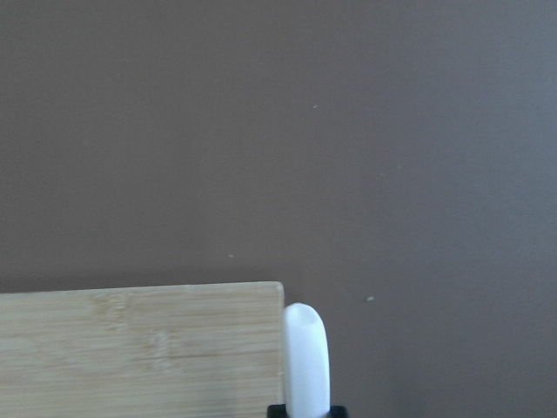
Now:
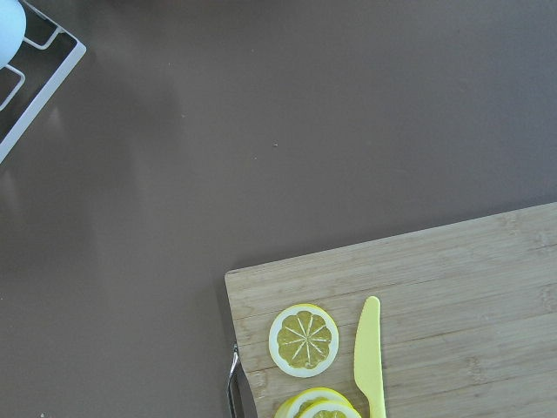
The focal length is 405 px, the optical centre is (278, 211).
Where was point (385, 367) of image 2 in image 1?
out of view
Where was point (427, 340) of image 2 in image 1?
out of view
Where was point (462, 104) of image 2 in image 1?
[109, 101]
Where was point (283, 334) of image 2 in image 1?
out of view
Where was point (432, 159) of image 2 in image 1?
[39, 181]
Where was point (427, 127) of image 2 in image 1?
[43, 127]
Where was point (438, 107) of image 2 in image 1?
[68, 97]
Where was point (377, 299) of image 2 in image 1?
out of view
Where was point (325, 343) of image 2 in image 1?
out of view
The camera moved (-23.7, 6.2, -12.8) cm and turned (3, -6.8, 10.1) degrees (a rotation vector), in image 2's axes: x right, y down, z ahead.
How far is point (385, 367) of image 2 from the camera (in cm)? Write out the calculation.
Same point in image 1: out of view, so can't triangulate
Depth ≈ 32.6 cm
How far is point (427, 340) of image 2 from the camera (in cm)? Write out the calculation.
Same point in image 1: out of view, so can't triangulate
Depth ≈ 32.7 cm
